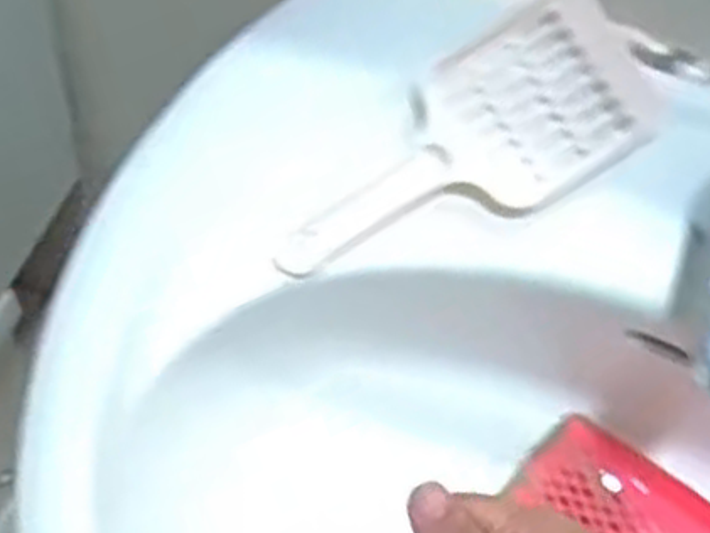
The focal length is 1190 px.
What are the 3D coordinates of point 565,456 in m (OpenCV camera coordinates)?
(0.119, 0.107, 0.665)

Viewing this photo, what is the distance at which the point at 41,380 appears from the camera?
0.527 metres

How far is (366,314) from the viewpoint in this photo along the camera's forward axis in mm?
637

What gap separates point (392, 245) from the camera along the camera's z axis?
59.1 centimetres

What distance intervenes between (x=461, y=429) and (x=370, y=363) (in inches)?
2.52

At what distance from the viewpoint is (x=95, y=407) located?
0.519m

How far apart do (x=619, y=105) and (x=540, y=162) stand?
0.048 m

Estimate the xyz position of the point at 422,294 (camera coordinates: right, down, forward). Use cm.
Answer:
(3.7, 1.5, 65.4)

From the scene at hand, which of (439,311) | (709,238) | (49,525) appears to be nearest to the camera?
(49,525)

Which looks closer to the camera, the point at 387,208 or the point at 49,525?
the point at 49,525

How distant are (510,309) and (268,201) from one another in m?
0.168

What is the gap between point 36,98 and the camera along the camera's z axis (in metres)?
0.851

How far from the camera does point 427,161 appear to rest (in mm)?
559

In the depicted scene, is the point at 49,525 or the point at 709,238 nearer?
the point at 49,525

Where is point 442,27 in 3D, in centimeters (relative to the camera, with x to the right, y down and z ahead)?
(4.4, -12.0, 59.6)

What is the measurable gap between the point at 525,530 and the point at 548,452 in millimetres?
256

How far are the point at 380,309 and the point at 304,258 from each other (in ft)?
0.307

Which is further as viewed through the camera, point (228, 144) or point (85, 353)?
point (228, 144)

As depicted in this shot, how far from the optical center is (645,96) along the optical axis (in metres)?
0.569

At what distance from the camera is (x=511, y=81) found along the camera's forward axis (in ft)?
1.921

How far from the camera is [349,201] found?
56.6cm

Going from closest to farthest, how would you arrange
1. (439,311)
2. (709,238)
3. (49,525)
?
(49,525), (709,238), (439,311)
